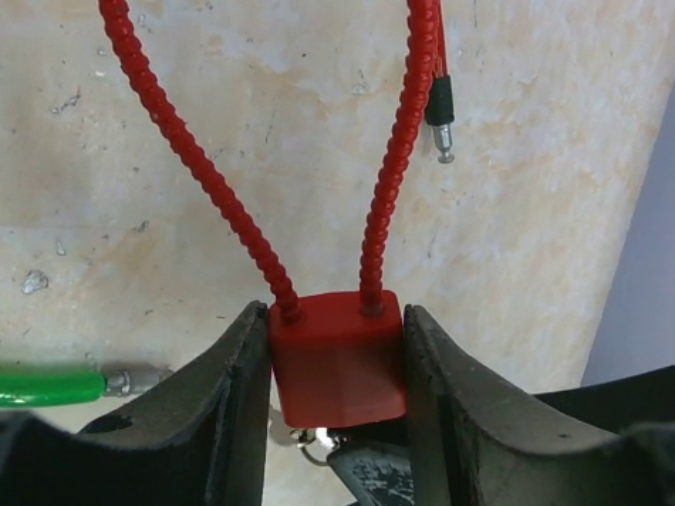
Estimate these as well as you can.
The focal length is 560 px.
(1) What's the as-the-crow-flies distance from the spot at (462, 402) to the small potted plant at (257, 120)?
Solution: No small potted plant in this image
(2) How far is the red lock at (337, 364) from where the picture was taken?
Solution: About 5.3 inches
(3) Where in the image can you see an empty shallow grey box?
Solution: No empty shallow grey box in this image
